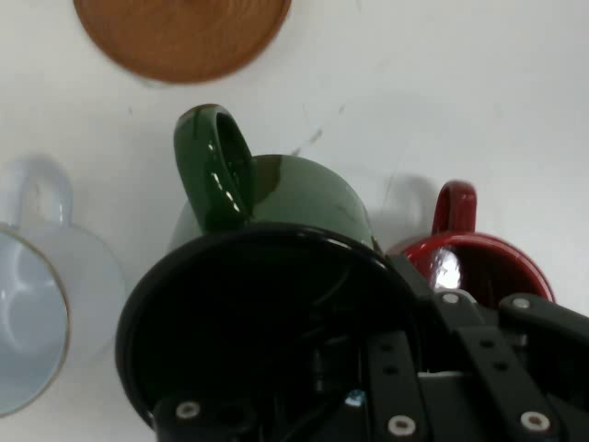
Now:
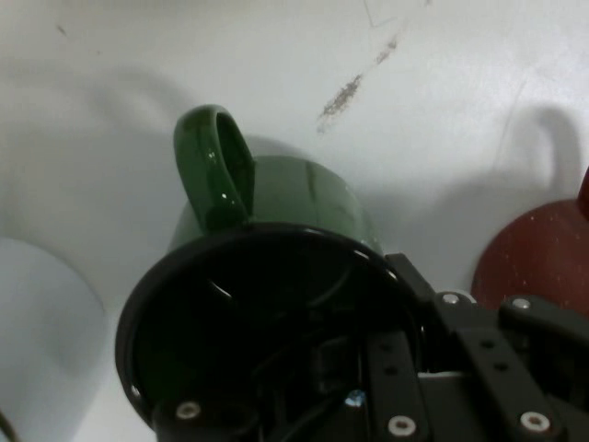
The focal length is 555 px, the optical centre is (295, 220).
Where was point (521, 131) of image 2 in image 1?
[399, 189]
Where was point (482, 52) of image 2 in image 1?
[373, 140]
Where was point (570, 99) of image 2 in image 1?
[428, 172]
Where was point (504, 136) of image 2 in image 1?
[388, 191]
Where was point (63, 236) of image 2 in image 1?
[111, 232]
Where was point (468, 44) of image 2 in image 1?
[365, 135]
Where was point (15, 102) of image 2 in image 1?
[98, 149]
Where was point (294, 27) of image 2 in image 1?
[264, 118]
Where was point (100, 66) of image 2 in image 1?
[150, 133]
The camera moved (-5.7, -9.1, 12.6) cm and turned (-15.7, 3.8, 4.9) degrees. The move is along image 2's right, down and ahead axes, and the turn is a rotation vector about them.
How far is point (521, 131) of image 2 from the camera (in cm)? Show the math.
In image 1: (399, 189)
Lens distortion: small
With the camera's turn undone = (399, 189) rotated by (15.7, -3.8, -4.9) degrees = (356, 23)
Disparity in x = 356 - 521 = -165 px
Pixels from centre = 356 - 295 = 61 px
Depth = (focal length * move right - pixels from centre * move ahead) / disparity = (555 * (-5.7) - 61 * 12.6) / (-165) = (-3163.5 - 768.6) / (-165) = -3932.1 / (-165) = 23.8 cm
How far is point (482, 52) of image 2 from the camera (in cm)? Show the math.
In image 1: (373, 140)
Lens distortion: small
With the camera's turn undone = (373, 140) rotated by (15.7, -3.8, -4.9) degrees = (326, -30)
Disparity in x = 326 - 482 = -156 px
Pixels from centre = 326 - 295 = 31 px
Depth = (focal length * move right - pixels from centre * move ahead) / disparity = (555 * (-5.7) - 31 * 12.6) / (-156) = (-3163.5 - 390.6) / (-156) = -3554.1 / (-156) = 22.8 cm
